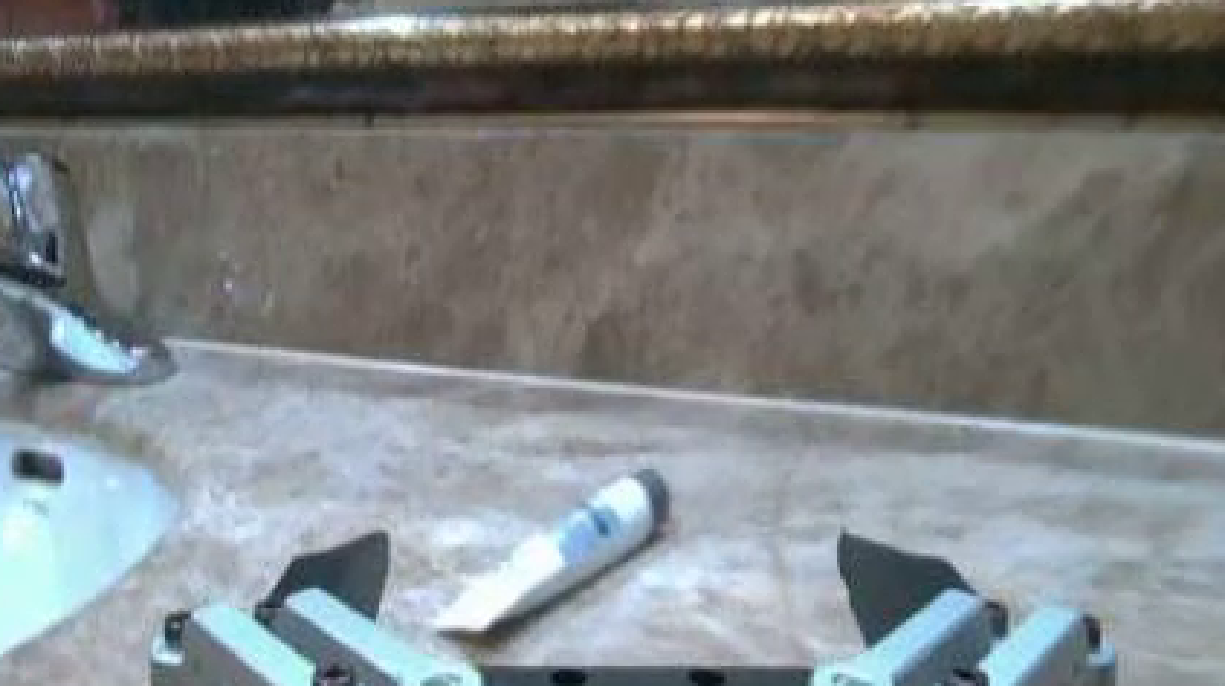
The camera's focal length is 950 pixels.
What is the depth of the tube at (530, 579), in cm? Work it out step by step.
Real size ≈ 11.3 cm
Edges: (448, 634), (667, 488)
Size in pixels = √((667 - 448)² + (634 - 488)²) = 263 px
Depth = focal length · real size / size in pixels = 950 · 11.3 / 263 = 40.8 cm
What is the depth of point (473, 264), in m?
0.624
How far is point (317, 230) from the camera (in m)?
0.665
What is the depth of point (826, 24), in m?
0.522
